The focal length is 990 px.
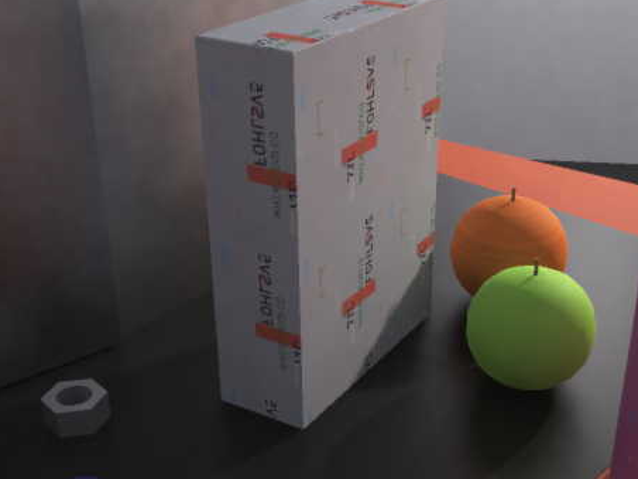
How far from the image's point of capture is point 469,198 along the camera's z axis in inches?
34.33

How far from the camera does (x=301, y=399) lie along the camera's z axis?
556 millimetres

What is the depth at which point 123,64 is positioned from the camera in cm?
60.9

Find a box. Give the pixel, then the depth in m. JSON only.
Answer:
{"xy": [319, 190], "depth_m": 0.521}

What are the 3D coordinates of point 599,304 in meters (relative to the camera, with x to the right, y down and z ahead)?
(0.199, 0.046, 0.694)

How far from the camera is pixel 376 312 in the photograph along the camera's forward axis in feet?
2.00

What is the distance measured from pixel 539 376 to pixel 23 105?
32.6cm

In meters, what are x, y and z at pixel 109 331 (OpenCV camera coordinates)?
(-0.134, 0.059, 0.643)

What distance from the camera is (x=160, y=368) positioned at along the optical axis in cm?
62.8

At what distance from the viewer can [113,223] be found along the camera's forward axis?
0.63m

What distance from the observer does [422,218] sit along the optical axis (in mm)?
638

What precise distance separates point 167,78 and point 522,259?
255 millimetres

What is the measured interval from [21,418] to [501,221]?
0.32m

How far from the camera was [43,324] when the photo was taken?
0.61m
